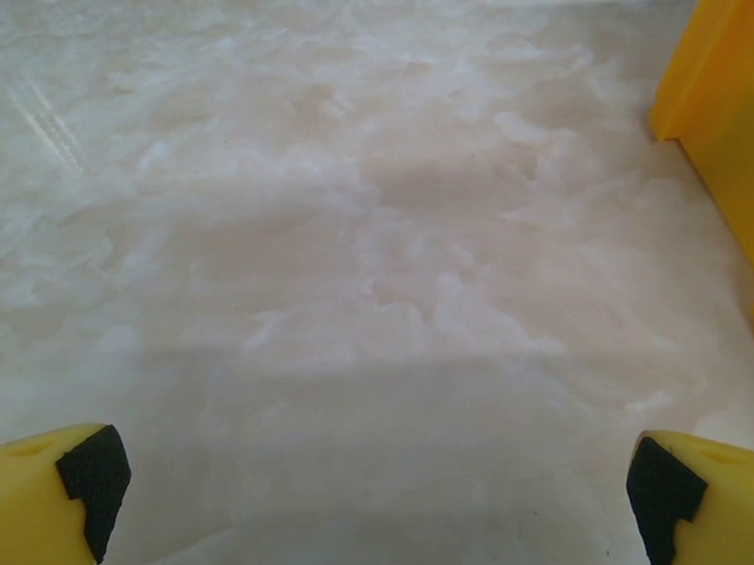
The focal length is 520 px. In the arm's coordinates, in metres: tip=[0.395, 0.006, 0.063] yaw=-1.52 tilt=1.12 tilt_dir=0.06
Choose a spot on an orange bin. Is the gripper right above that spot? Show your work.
Orange bin: at (740, 145)
Going straight down, the gripper lands at: (379, 516)
Error right in the picture ≈ 0.120 m
Error up in the picture ≈ 0.105 m
Picture right, in the arm's axes = (cos(yaw), sin(yaw)) = (cos(-1.52), sin(-1.52)) = (0.051, -0.999)
Picture up, in the arm's axes = (-sin(yaw), cos(yaw)) = (0.999, 0.051)
Move = error right × picture right + error up × picture up = 0.120 × (0.051, -0.999) + 0.105 × (0.999, 0.051) = (0.111, -0.115) m
Target = tip + move = (0.395, 0.006) + (0.111, -0.115) = (0.506, -0.109) m
Distance to move = √(0.111² + (-0.115)²) = 0.160 m
Lined up (within 0.02 m)? 0.160 ≥ 0.02, so no
